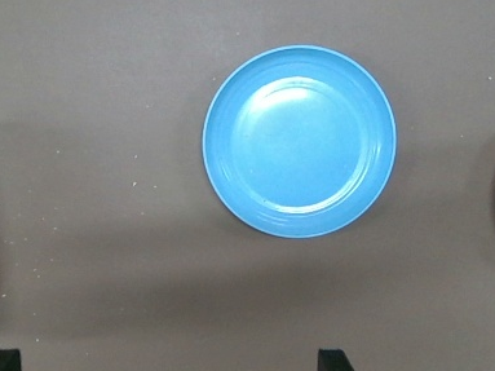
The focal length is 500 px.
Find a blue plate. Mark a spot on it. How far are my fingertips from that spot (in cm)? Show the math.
Where the fingertips would meet: pixel (172, 359), depth ~ 16.4 cm
Blue plate: pixel (300, 135), depth ~ 53.4 cm
Forward = object depth - fingertip depth = 53.4 - 16.4 = 37.0 cm
Right of the fingertips ~ 11.3 cm
Down from the fingertips ~ -9.9 cm
Straight-line distance = sqrt(forward**2 + right**2 + down**2) = sqrt(37.0**2 + 11.3**2 + (-9.9)**2) = 39.9 cm
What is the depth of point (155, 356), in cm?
57.1
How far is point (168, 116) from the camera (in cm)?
54.4
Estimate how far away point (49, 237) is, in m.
0.561
